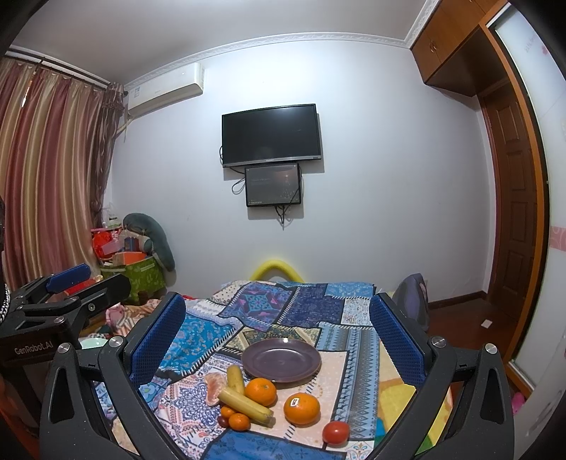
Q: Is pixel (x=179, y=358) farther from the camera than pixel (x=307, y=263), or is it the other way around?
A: My answer is pixel (x=307, y=263).
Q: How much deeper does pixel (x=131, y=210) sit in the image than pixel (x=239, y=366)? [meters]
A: Estimated 1.36 m.
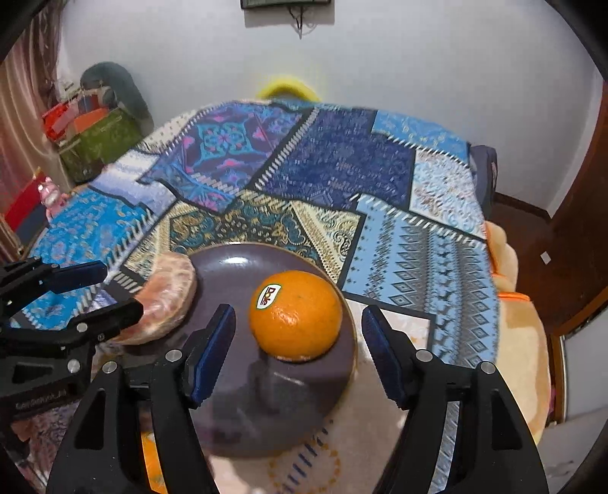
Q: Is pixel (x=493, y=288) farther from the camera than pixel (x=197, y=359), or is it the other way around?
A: My answer is pixel (x=493, y=288).
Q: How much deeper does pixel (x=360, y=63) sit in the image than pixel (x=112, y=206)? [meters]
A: Estimated 0.53 m.
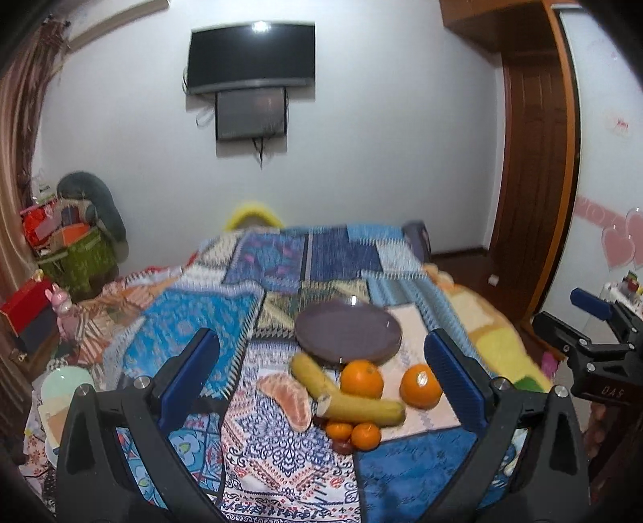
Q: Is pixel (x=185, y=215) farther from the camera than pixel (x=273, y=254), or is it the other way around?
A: My answer is pixel (x=185, y=215).
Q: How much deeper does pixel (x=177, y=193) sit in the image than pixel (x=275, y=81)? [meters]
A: Estimated 0.18 m.
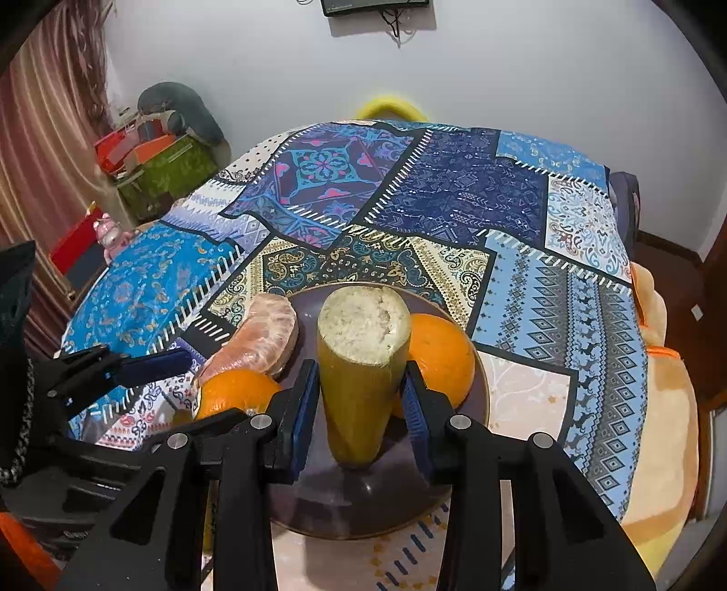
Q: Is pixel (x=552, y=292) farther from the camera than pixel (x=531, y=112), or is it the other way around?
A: My answer is pixel (x=531, y=112).
